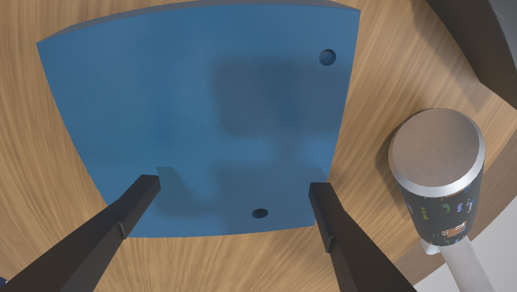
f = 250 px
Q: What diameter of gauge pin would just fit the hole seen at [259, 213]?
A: 10 mm
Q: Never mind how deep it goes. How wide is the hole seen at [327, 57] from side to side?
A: 7 mm
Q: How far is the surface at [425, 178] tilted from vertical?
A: 0°
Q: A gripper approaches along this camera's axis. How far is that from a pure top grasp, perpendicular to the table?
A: 39°
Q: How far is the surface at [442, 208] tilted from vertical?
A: 61°
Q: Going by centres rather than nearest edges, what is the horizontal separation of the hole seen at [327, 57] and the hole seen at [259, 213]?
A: 96 mm
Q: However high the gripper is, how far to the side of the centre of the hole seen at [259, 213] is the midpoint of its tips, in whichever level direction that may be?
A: 48 mm
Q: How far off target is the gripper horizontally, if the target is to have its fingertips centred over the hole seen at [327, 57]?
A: 61 mm
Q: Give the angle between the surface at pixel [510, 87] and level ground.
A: 90°
